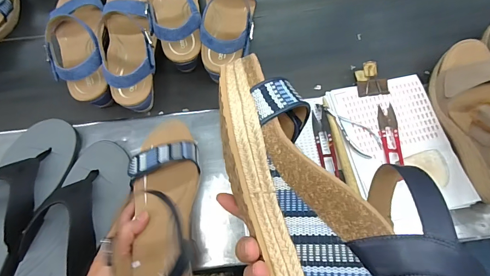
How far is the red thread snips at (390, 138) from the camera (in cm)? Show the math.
Endpoints: (389, 103), (399, 165)
True span ~ 9.6 cm
Apparent span = sqrt((399 - 389)**2 + (165 - 103)**2) = 63 px
Focal length ~ 310 px
Depth = focal length * true span / apparent span = 310 * 9.6 / 63 = 47.2 cm
